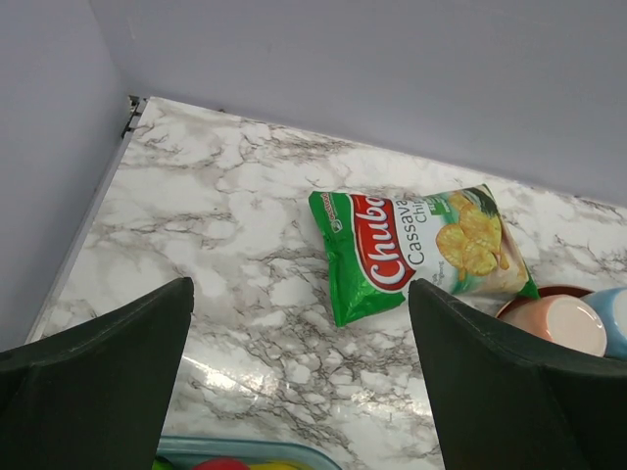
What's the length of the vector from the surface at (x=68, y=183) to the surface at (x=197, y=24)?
249 mm

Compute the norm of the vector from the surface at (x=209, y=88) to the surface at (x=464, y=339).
545 mm

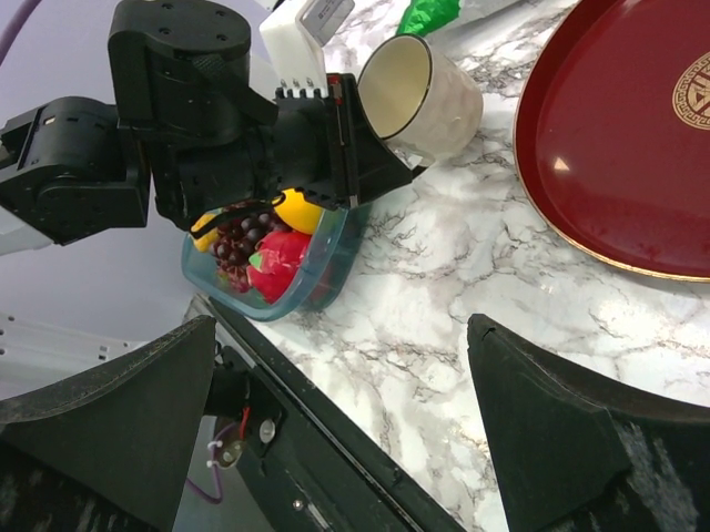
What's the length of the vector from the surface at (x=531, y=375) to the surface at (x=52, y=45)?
757 mm

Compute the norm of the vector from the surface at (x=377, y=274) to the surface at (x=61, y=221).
316 mm

